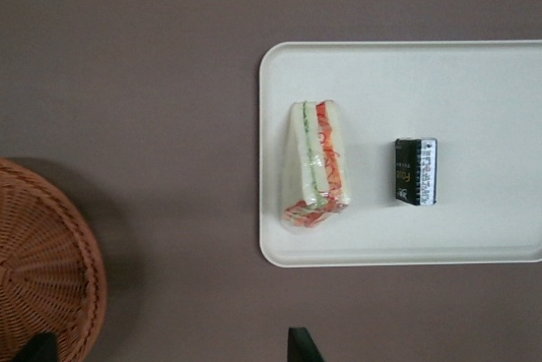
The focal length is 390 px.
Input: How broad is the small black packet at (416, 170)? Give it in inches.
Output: About 1.8 inches.
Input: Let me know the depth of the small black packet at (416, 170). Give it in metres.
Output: About 0.429 metres from the camera.
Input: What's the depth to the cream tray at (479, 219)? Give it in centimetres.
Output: Somewhere near 49.2 centimetres.
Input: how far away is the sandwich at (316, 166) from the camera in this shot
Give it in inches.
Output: Maybe 15.7 inches.
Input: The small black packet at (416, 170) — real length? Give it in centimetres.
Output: Around 7.3 centimetres, longest side.
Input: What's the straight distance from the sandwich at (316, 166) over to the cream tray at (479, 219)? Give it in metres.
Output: ~0.253 metres
